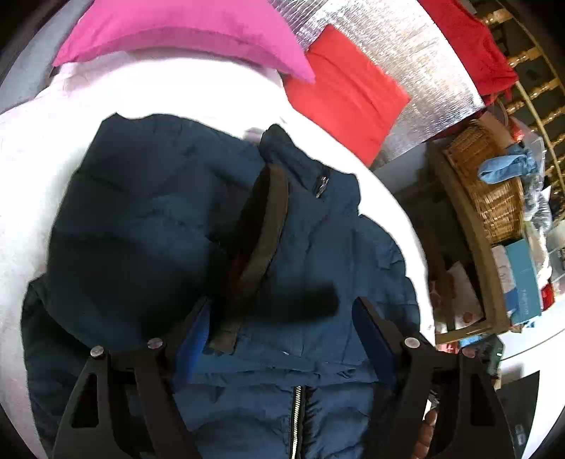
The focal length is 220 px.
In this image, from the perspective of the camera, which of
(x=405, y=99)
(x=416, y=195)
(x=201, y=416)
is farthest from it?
(x=416, y=195)

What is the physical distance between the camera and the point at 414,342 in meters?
0.072

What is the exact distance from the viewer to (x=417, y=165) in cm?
84.1

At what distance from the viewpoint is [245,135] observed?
285 millimetres

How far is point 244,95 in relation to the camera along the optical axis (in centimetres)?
26.9

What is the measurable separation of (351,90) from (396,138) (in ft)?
1.145

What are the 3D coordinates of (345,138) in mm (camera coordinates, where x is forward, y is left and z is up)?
(553, -179, 296)

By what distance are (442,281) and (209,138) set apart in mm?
967

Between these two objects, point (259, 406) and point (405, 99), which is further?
point (405, 99)

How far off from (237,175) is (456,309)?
92.6cm

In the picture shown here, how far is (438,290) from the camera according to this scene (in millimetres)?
749

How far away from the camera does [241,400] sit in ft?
0.429

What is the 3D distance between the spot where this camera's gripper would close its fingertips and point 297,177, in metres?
0.151

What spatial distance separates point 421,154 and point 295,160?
878 millimetres

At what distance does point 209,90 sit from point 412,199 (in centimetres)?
106.0

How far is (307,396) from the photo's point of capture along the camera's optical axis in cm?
16.4

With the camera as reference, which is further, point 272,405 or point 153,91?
point 153,91

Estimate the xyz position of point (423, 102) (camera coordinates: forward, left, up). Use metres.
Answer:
(0.572, -0.537, 0.532)

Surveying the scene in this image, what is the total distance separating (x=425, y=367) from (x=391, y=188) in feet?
3.667

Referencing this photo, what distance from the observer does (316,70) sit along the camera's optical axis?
1.500ft

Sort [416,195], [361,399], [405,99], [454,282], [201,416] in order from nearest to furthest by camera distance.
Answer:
[201,416] → [361,399] → [405,99] → [454,282] → [416,195]

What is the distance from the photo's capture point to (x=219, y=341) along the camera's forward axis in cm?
10.0

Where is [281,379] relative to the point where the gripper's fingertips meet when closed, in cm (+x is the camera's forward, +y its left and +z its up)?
(2.5, 0.1, -8.0)

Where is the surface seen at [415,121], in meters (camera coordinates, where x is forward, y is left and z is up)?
(0.648, -0.525, 0.478)

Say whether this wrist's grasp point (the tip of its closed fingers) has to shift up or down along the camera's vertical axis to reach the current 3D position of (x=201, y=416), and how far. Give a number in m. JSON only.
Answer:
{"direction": "down", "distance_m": 0.087}

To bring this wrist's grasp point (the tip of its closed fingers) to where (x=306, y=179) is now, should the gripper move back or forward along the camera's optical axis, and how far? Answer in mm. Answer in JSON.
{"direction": "forward", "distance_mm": 104}

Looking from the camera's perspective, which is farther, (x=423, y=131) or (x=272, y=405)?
(x=423, y=131)
